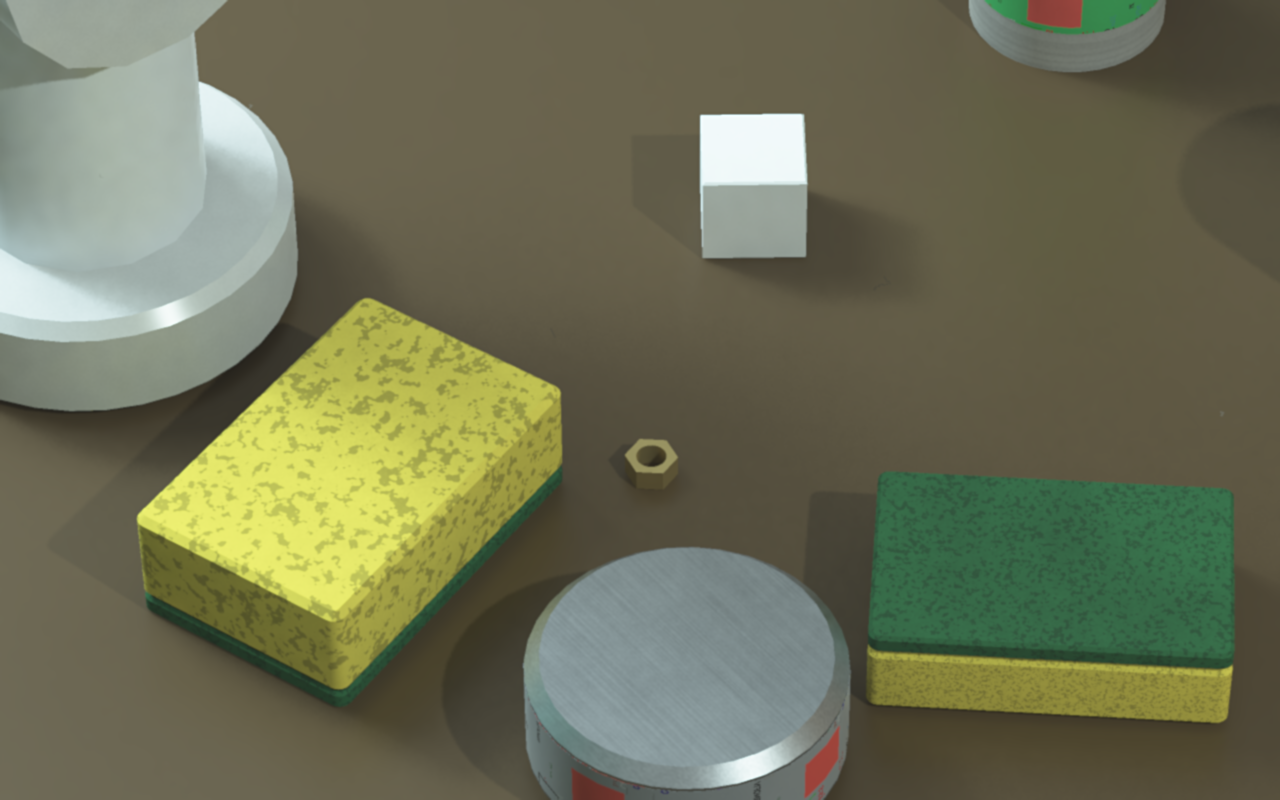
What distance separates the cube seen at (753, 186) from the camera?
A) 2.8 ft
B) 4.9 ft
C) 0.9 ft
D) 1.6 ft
B)
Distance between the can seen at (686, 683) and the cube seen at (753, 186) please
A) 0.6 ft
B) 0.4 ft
A)
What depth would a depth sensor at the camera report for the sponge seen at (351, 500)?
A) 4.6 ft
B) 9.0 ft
A)
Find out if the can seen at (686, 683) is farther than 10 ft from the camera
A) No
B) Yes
A)
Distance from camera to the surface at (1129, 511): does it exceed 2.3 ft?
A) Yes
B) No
A)
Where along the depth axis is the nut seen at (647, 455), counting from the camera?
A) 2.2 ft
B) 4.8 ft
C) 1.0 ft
B)
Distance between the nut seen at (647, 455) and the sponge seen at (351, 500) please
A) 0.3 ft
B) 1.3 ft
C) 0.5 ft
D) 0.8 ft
A)
